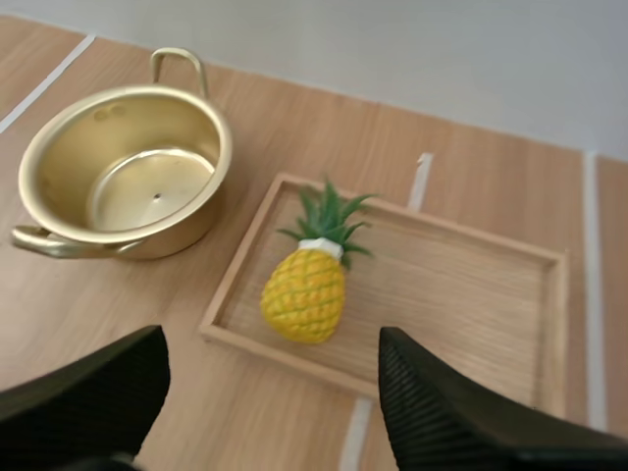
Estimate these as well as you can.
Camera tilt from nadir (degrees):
30
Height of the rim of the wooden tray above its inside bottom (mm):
17
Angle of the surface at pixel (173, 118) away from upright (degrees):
2
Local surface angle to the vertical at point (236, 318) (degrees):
86
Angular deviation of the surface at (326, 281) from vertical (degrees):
55
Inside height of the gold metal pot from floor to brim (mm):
76
